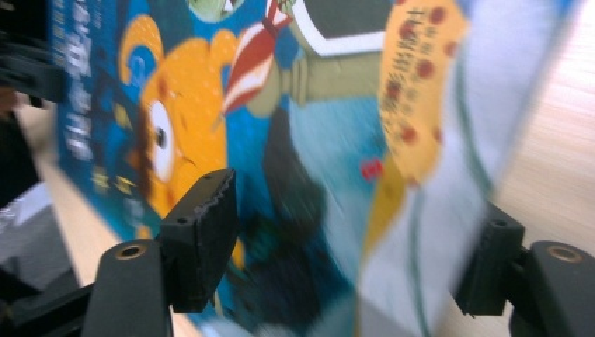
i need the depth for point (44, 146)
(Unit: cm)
29.9
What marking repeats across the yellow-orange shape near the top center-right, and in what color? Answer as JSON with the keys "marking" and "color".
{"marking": "spots", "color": "reddish-brown"}
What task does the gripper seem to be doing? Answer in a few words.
Grasping a colorful illustrated item
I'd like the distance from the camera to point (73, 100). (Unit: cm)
20.6
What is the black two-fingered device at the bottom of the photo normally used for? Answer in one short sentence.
It is used to grasp and hold objects.
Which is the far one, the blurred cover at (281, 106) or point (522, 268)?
blurred cover at (281, 106)
